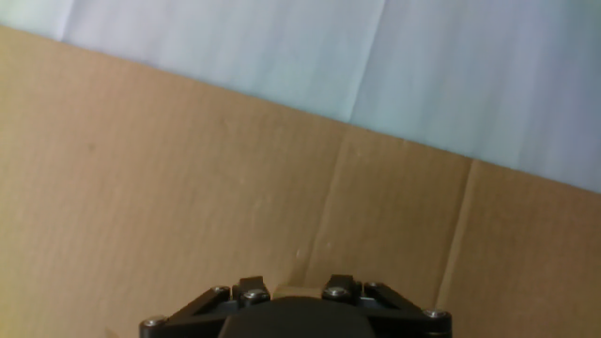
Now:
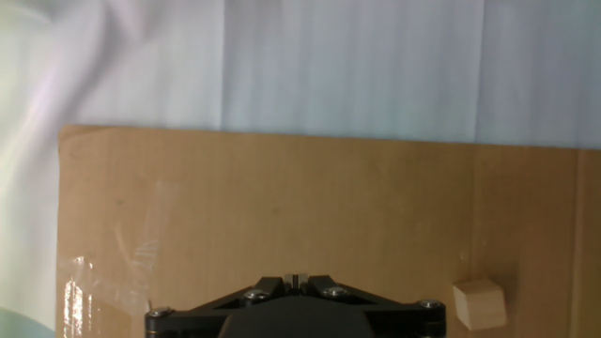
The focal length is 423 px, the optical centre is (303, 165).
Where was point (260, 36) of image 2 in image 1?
out of view
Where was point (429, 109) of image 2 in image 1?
[304, 73]
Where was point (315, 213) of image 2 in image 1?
[138, 161]
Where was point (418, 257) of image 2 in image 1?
[246, 243]
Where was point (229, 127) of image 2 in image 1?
[71, 40]
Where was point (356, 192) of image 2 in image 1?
[193, 147]
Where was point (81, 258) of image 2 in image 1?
out of view
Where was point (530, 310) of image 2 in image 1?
out of view
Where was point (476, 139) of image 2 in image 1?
[351, 120]
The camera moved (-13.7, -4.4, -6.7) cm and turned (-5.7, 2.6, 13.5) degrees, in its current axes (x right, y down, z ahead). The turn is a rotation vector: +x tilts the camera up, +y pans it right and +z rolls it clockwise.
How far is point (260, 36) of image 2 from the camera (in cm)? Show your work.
In image 1: out of view, so can't triangulate
Estimated depth ≈ 35.5 cm
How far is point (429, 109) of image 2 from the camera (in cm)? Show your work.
In image 1: (304, 73)
Lens distortion: small
With the camera's turn undone = (304, 73) rotated by (5.7, -2.6, -13.5) degrees = (258, 33)
Shift in x = 258 - 429 = -171 px
Pixels from centre = 258 - 303 = -45 px
Depth = (focal length × move right - pixels from centre × move ahead) / shift = (423 × (-13.7) - (-45) × (-6.7)) / (-171) = (-5795.1 - 301.5) / (-171) = -6096.6 / (-171) = 35.7 cm
